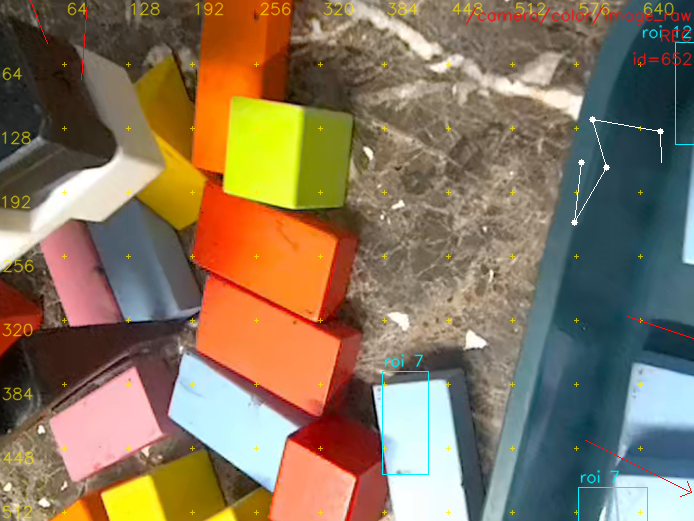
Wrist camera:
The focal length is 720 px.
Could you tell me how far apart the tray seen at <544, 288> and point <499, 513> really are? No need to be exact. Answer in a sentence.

The direct distance between the tray seen at <544, 288> and point <499, 513> works out to 0.05 m.

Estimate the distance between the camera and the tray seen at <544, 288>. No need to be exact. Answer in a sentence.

In this image, the depth of the tray seen at <544, 288> is roughly 0.15 m.

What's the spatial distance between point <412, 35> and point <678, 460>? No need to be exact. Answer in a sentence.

The distance from point <412, 35> to point <678, 460> is 0.15 m.

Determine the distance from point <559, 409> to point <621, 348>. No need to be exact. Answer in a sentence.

The distance from point <559, 409> to point <621, 348> is 0.04 m.

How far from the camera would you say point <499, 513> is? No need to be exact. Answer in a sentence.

The distance between the lens and point <499, 513> is 0.16 m.

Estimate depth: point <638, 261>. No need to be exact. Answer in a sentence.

Point <638, 261> is at a depth of 0.19 m.

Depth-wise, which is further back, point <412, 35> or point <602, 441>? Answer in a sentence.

Of point <412, 35> and point <602, 441>, the one sitting further away is point <412, 35>.

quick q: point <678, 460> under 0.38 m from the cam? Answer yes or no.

yes

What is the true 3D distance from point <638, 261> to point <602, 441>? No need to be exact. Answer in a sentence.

The real-world distance between point <638, 261> and point <602, 441> is approximately 0.05 m.

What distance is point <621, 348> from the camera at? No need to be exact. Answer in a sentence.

From the viewpoint of this photo, point <621, 348> is 0.20 m away.

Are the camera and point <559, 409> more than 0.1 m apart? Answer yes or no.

yes

